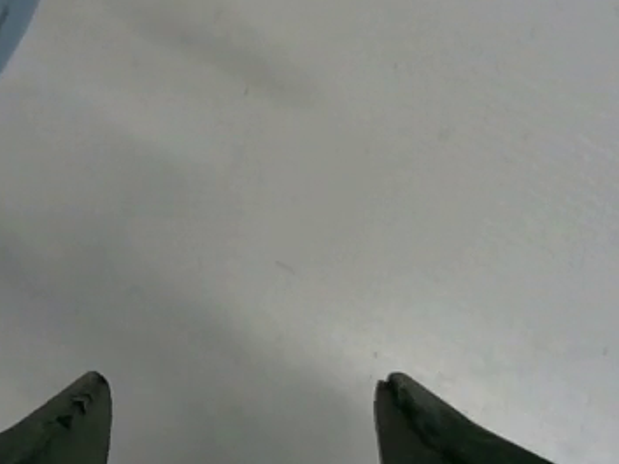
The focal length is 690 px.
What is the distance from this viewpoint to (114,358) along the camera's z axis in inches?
11.24

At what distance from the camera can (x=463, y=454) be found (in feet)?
0.316

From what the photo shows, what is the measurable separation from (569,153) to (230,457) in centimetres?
18.7

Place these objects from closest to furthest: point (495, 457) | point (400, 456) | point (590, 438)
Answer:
point (495, 457), point (400, 456), point (590, 438)

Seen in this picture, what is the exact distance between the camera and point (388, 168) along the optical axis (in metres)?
0.299

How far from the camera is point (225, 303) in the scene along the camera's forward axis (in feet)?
0.947

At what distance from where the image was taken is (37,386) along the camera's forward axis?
0.932ft

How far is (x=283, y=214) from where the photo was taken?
296 mm

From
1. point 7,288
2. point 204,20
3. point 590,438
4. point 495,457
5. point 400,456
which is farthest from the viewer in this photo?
point 204,20

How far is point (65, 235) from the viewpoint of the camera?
0.299 m

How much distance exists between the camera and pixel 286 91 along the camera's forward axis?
30.9 cm

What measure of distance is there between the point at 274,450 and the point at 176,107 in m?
0.156

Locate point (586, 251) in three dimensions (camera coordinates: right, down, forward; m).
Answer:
(0.110, 0.008, 0.287)

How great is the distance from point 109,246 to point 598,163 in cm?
20.8

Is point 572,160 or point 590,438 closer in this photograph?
point 590,438

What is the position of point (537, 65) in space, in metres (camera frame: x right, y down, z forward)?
(0.095, -0.070, 0.306)

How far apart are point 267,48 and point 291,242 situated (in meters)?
0.090

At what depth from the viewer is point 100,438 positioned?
0.132 metres

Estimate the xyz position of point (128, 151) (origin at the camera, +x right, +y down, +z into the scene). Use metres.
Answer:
(-0.082, -0.036, 0.307)

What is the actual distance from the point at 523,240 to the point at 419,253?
4.2 cm

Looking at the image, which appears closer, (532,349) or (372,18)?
(532,349)

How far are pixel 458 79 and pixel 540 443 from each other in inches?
6.05

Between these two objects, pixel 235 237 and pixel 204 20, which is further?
pixel 204 20
